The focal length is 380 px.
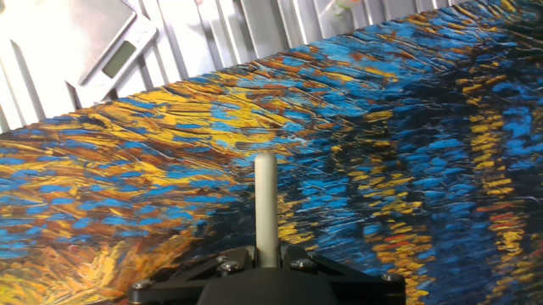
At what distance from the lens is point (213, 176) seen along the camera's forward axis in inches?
16.91

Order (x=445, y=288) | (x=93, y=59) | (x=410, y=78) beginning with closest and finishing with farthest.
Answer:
(x=93, y=59)
(x=410, y=78)
(x=445, y=288)

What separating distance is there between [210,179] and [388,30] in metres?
0.261

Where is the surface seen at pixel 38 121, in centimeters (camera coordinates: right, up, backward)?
(-24.7, 2.9, -40.4)

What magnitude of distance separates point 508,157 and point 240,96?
33.0 cm

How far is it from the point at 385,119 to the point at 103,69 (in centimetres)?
31.3

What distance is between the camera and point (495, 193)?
46.7 centimetres

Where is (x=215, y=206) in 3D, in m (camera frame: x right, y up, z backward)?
(-0.067, -0.065, -0.433)

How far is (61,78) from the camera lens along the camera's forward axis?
0.404m

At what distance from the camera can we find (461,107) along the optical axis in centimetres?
45.1

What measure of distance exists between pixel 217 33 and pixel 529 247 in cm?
45.8

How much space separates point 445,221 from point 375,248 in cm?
9.2

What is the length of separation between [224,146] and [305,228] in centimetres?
13.4

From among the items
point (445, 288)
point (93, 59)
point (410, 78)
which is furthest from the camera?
point (445, 288)

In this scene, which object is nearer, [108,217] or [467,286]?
[108,217]

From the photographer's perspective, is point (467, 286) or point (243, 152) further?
point (467, 286)

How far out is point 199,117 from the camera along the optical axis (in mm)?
421

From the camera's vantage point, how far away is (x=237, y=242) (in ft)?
1.444

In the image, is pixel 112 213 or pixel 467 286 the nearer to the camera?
pixel 112 213

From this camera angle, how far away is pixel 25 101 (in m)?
0.401

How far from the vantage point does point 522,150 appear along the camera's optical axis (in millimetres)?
465

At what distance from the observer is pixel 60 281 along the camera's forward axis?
1.388 feet

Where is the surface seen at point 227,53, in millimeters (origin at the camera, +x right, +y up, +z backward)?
(-51, 104, -420)
